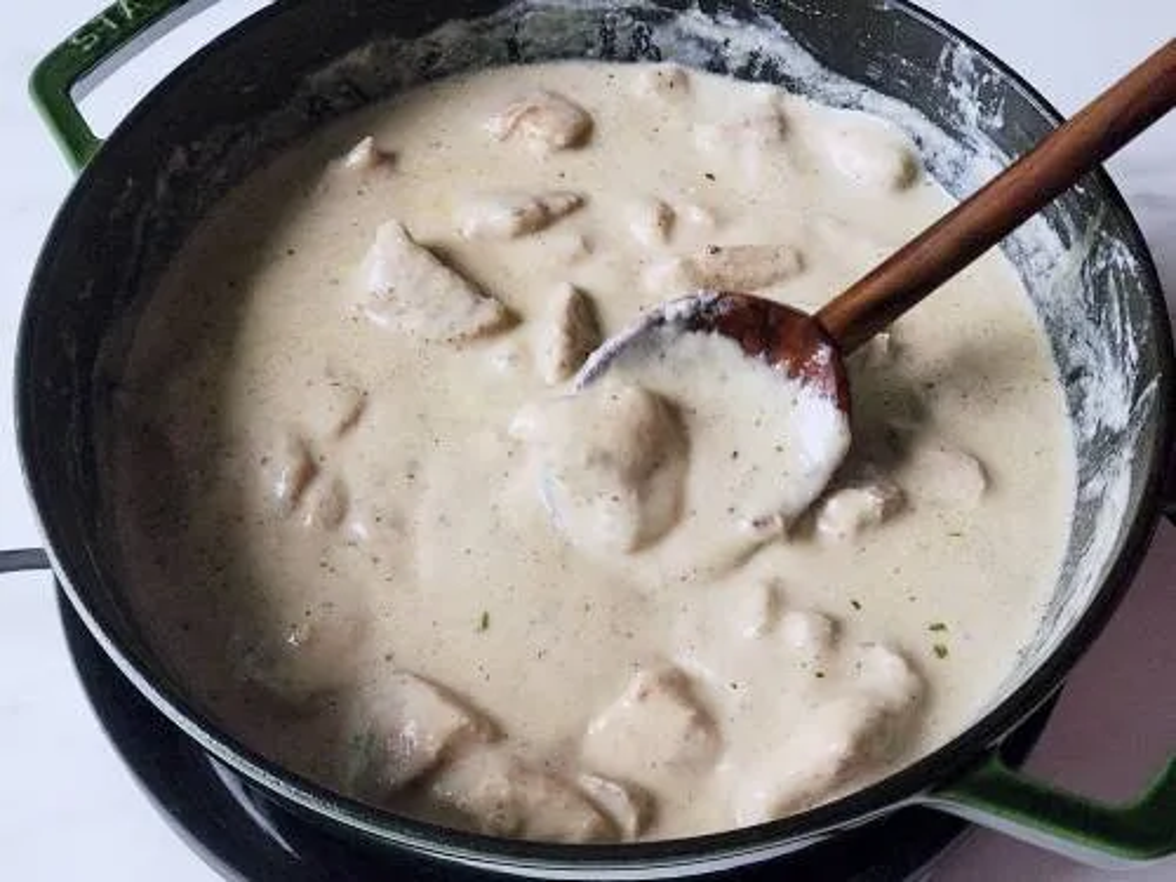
**How long is the chunk of chicken in sauce seen at (518, 800) please? (in centimeters)**
4.5

